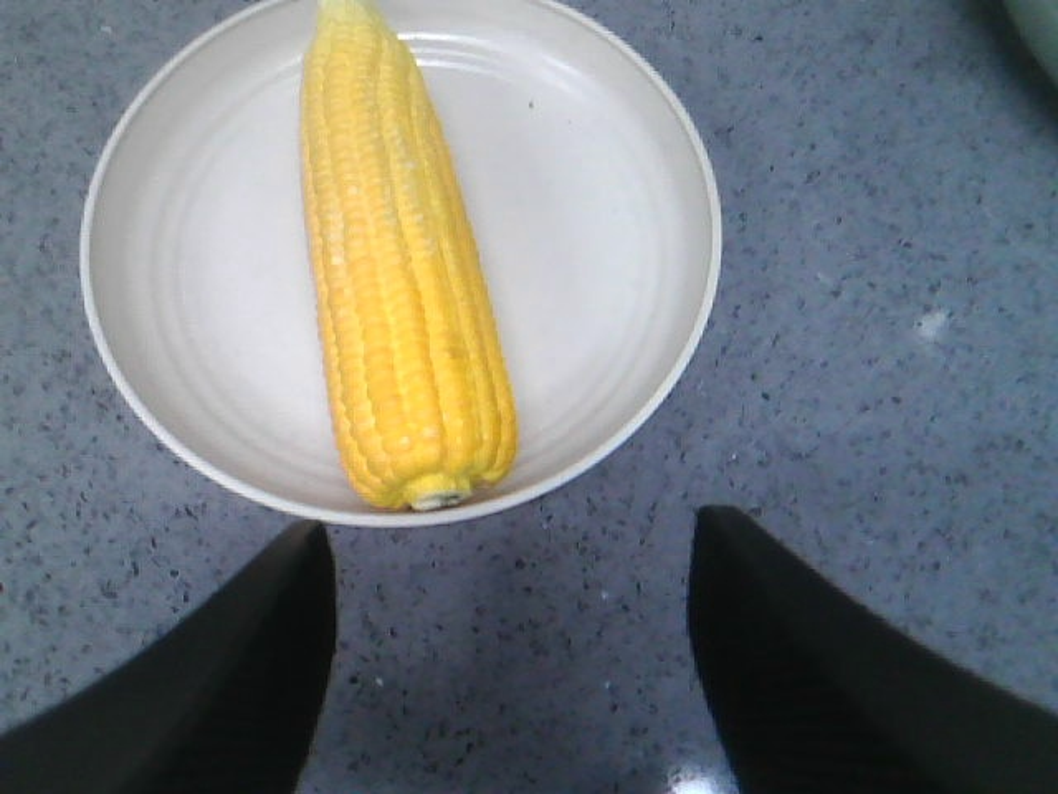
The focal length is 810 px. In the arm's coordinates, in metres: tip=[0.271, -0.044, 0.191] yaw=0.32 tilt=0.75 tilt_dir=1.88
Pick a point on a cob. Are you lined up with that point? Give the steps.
Cob: pixel (420, 401)
Where the gripper would land if lowered straight down: (498, 617)
Offset right in the image ≈ -0.020 m
Offset up in the image ≈ 0.048 m
Image right, in the arm's axes = (cos(yaw), sin(yaw)) = (cos(0.32), sin(0.32)) = (0.949, 0.315)
Image up, in the arm's axes = (-sin(yaw), cos(yaw)) = (-0.315, 0.949)
Move = offset right * image right + offset up * image up = -0.020 * (0.949, 0.315) + 0.048 * (-0.315, 0.949) = (-0.034, 0.039) m
Goal = tip + move = (0.271, -0.044) + (-0.034, 0.039) = (0.237, -0.005) m
Length of the move = sqrt((-0.034)^2 + 0.039^2) = 0.052 m
Lined up (within 0.02 m)? 0.052 >= 0.02, so no
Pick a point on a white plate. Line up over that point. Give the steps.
White plate: pixel (586, 174)
Where the gripper would land if lowered straight down: (498, 617)
Offset right in the image ≈ 0.030 m
Offset up in the image ≈ 0.148 m
Image right, in the arm's axes = (cos(yaw), sin(yaw)) = (cos(0.32), sin(0.32)) = (0.949, 0.315)
Image up, in the arm's axes = (-sin(yaw), cos(yaw)) = (-0.315, 0.949)
Move = offset right * image right + offset up * image up = 0.030 * (0.949, 0.315) + 0.148 * (-0.315, 0.949) = (-0.018, 0.150) m
Goal = tip + move = (0.271, -0.044) + (-0.018, 0.150) = (0.253, 0.106) m
Length of the move = sqrt((-0.018)^2 + 0.150^2) = 0.151 m
Lined up to begin with (within 0.02 m)? 0.151 >= 0.02, so no
